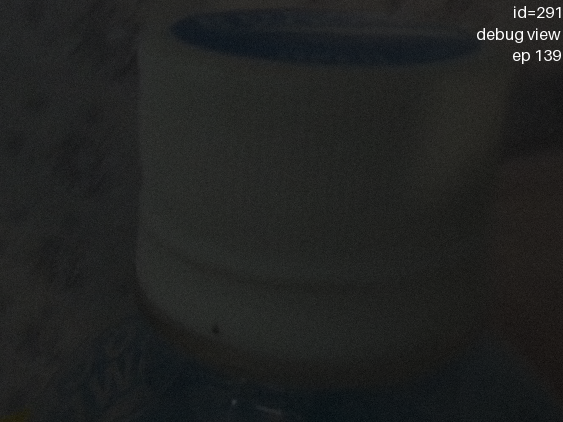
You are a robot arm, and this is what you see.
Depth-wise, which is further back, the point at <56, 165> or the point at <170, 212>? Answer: The point at <56, 165>.
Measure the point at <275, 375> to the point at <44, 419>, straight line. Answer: Straight line: 2.9 centimetres.
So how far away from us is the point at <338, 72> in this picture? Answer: The depth is 6.9 centimetres.
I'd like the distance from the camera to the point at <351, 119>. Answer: That's 7.0 centimetres.
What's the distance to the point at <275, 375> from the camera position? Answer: Looks like 7.7 centimetres.
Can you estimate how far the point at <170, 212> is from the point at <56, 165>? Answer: Roughly 34.7 centimetres.
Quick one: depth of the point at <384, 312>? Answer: 7.7 centimetres.
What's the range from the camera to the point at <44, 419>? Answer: I'd estimate 8.1 centimetres.
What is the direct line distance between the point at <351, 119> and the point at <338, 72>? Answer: The distance is about 0.5 centimetres.
